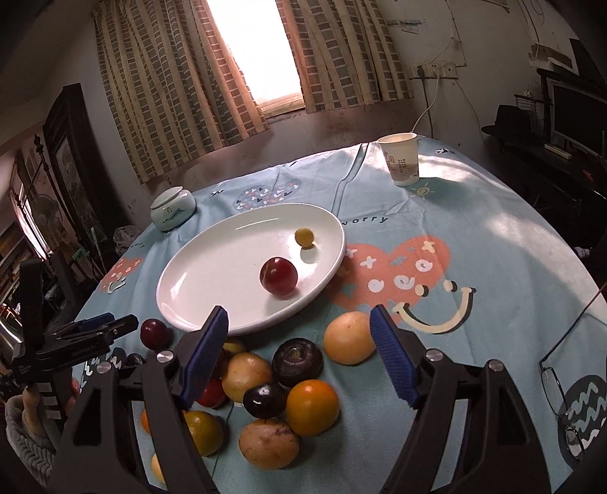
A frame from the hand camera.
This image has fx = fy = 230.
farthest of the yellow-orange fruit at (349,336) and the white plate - the white plate
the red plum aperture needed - 4.0 centimeters
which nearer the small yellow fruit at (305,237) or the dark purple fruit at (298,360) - the dark purple fruit
